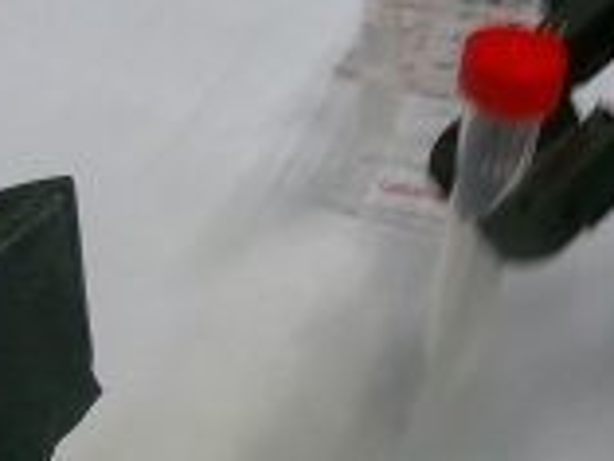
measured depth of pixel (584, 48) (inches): 8.3
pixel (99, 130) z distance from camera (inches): 16.6
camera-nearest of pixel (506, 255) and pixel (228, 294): pixel (506, 255)
